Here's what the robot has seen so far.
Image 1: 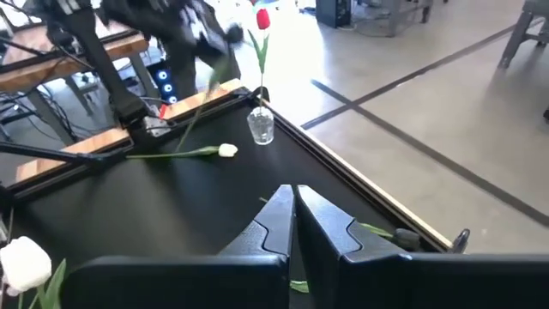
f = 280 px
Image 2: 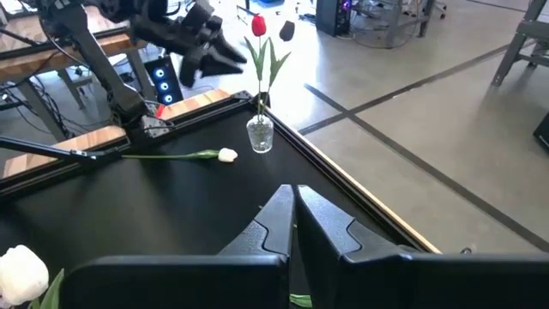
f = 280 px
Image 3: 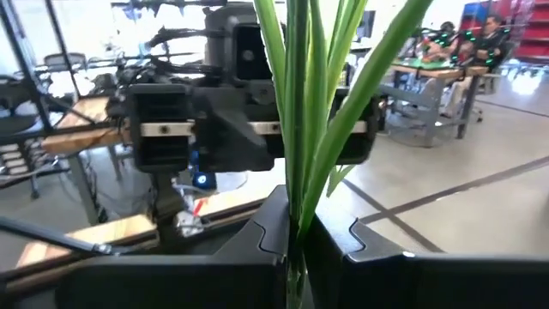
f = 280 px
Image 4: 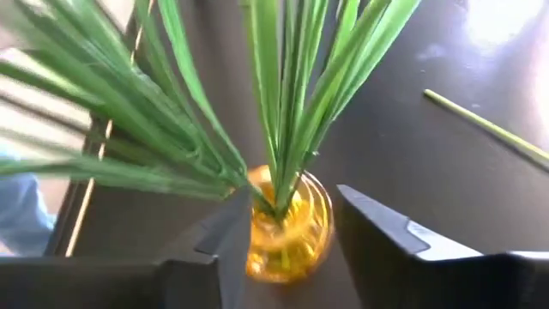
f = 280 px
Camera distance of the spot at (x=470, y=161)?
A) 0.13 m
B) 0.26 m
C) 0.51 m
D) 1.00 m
B)
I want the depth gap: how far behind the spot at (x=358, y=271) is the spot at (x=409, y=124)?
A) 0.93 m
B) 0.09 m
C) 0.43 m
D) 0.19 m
D)
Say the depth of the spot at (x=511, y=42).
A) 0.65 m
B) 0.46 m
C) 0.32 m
C)
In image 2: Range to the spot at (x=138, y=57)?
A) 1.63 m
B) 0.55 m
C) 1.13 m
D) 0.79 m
A)
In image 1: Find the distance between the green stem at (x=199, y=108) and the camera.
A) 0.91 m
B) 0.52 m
A)
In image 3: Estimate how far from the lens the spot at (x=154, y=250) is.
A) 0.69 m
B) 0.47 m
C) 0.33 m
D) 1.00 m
A)
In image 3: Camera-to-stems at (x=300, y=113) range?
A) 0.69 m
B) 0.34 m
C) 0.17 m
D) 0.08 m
D)
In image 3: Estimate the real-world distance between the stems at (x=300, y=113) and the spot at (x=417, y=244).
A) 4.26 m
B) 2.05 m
B)
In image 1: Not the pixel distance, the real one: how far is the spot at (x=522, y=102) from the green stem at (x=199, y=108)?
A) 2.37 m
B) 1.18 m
A)
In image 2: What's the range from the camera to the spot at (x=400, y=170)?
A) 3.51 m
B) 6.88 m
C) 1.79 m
C)
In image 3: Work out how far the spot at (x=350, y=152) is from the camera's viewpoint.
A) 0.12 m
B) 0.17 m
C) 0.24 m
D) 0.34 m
C)
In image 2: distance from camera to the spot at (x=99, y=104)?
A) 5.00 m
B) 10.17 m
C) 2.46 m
C)
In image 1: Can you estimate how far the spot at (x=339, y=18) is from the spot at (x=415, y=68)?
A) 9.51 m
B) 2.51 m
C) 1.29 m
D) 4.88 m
C)
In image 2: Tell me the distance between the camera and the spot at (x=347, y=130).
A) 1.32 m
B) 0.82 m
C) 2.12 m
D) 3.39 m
C)
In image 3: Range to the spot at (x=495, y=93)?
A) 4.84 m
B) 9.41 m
A)
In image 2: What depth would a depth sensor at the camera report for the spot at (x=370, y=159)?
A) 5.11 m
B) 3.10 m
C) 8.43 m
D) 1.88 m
D)
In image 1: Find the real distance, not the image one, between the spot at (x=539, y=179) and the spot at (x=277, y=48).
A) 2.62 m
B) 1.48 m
A)
